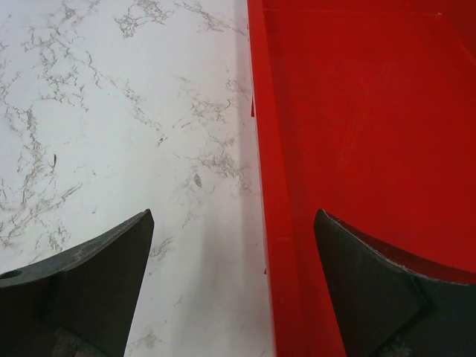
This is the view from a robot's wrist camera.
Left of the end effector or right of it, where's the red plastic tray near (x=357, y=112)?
Right

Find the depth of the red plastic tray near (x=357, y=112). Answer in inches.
11.3 inches

